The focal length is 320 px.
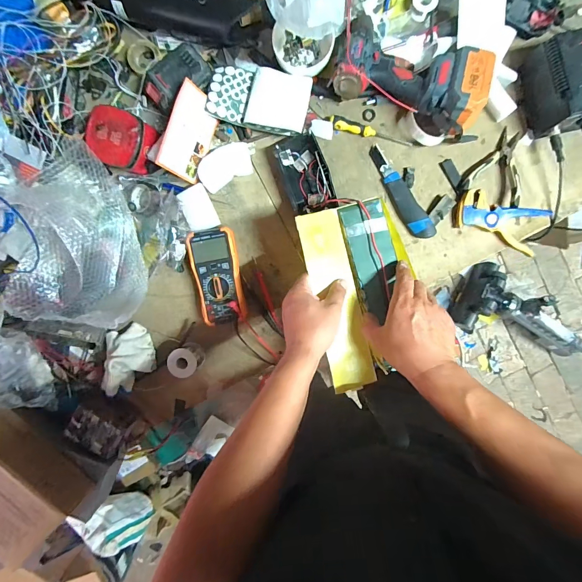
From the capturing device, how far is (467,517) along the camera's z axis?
250mm

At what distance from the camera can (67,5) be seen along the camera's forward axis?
53.7 cm

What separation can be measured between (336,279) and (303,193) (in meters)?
0.207

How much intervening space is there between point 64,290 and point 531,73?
91.6 cm

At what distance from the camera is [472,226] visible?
2.024ft

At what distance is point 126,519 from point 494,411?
4.223 ft

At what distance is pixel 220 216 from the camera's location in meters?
0.629

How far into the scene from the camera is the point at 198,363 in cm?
61.2

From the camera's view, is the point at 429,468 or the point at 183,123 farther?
the point at 183,123

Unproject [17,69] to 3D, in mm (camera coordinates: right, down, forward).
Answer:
(-442, -358, 526)

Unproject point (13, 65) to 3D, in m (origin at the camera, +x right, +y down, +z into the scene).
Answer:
(-0.447, -0.363, 0.522)

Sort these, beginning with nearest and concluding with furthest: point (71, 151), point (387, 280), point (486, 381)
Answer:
point (387, 280) < point (71, 151) < point (486, 381)

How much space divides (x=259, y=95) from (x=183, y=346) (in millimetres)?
488

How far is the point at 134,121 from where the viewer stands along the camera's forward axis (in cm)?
54.9

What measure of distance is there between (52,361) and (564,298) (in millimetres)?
1770

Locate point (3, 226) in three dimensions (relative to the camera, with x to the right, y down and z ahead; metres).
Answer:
(-0.497, -0.111, 0.560)

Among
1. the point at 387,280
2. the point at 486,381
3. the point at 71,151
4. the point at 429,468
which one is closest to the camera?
the point at 429,468

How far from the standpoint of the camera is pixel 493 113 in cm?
60.5

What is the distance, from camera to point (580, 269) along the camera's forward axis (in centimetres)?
134.4

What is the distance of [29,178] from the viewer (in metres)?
0.538

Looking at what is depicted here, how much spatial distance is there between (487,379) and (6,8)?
172.3 centimetres

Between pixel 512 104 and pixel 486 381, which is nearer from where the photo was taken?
pixel 512 104
